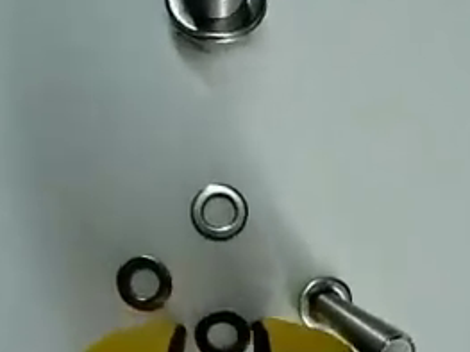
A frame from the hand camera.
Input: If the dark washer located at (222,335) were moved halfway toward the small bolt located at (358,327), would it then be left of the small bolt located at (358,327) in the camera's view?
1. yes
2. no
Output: 1. yes
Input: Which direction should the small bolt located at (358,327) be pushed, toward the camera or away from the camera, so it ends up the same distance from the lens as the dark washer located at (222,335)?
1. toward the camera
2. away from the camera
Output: 2. away from the camera
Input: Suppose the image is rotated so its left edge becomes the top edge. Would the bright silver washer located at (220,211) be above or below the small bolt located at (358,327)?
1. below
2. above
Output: 2. above
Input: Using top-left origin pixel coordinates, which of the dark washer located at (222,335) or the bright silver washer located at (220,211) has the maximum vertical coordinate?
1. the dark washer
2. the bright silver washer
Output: 1. the dark washer
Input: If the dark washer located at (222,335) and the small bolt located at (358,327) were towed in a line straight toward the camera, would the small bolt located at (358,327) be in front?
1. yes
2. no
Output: 1. yes
